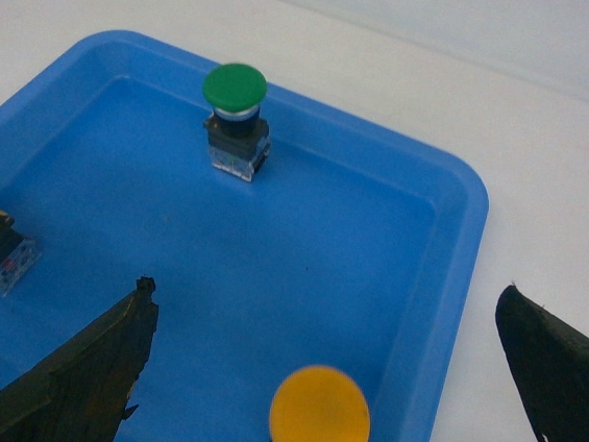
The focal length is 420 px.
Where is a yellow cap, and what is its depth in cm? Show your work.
Position in the image: (320, 411)
Opposite edges: (271, 407), (368, 407)
Span in the image = 368 − 271 = 97 px
True span ≈ 3.7 cm
Depth = focal length × true span ÷ span in the image = 420 × 3.7 ÷ 97 = 16.0 cm
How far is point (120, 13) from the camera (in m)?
0.403
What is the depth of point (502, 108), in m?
0.368
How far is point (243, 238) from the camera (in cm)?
27.8
